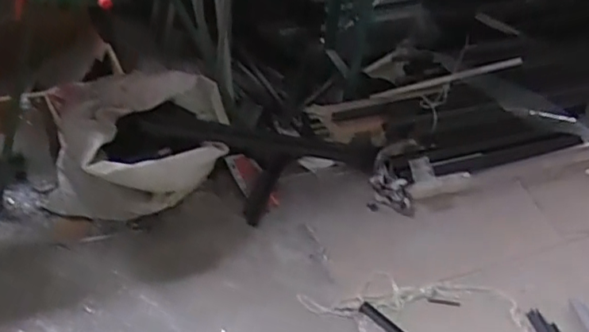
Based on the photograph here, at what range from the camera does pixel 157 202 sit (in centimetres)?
161.8

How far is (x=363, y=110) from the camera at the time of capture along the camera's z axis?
6.475 ft

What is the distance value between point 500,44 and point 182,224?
1.499m

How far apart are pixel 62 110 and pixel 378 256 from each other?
3.480 ft

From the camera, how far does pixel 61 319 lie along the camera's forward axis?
1.470m

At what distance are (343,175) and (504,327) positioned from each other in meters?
0.697

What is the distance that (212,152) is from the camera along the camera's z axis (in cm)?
164.2

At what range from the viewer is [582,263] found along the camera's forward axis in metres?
1.678

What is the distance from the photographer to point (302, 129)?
1951 millimetres

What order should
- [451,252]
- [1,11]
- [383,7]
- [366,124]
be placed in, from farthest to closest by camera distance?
[383,7] → [366,124] → [451,252] → [1,11]

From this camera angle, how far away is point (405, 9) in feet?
7.874

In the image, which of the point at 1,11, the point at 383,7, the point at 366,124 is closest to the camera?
the point at 1,11

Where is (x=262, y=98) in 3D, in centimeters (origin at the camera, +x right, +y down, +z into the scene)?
(-12.9, -27.0, 220.2)

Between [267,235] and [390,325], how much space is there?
17.76 inches

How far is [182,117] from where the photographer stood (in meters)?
1.791

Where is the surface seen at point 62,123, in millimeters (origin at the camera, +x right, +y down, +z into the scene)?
(-717, -131, 1692)

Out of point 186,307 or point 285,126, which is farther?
point 285,126

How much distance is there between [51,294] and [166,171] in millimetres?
457

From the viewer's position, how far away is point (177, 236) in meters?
1.685

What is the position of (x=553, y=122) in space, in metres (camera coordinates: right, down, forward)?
(0.963, -0.161, 2.037)

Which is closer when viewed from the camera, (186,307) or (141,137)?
(186,307)

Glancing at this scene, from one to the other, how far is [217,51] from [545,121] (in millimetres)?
1270

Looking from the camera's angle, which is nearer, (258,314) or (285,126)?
(258,314)
